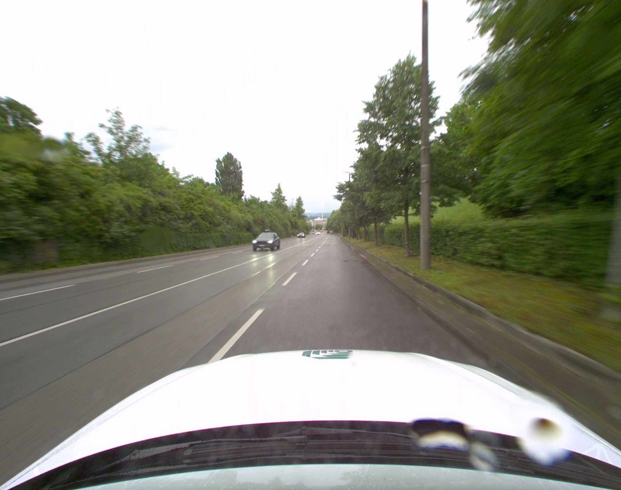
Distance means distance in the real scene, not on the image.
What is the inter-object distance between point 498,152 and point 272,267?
11347 millimetres

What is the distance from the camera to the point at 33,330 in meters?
5.31

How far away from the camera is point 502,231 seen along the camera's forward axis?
21.9 ft

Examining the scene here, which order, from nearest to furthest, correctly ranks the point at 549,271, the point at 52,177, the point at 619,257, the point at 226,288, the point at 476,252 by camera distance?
1. the point at 619,257
2. the point at 549,271
3. the point at 476,252
4. the point at 226,288
5. the point at 52,177

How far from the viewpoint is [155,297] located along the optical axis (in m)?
7.92

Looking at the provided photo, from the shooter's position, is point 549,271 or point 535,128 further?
point 549,271

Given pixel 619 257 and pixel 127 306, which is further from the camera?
pixel 127 306

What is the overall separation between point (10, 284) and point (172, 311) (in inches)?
313

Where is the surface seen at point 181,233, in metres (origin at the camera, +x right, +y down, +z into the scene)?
(-10.13, -0.95, 24.84)

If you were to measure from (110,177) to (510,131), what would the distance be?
882 inches

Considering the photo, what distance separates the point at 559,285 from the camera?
507 cm

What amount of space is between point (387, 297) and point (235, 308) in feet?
11.6

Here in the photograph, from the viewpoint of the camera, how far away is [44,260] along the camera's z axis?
13.3 metres

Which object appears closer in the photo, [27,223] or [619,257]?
[619,257]

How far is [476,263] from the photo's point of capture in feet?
27.3

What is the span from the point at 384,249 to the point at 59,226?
52.9ft

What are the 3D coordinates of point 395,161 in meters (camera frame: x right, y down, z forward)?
(3.32, -3.21, 11.76)

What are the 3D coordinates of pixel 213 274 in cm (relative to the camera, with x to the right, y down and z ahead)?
(-377, 112, 1228)

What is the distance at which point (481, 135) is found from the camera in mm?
3640

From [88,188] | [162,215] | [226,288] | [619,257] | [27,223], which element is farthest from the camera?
[162,215]

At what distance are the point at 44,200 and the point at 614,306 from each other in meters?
19.6

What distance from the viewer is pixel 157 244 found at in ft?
69.9

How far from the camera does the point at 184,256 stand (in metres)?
22.1
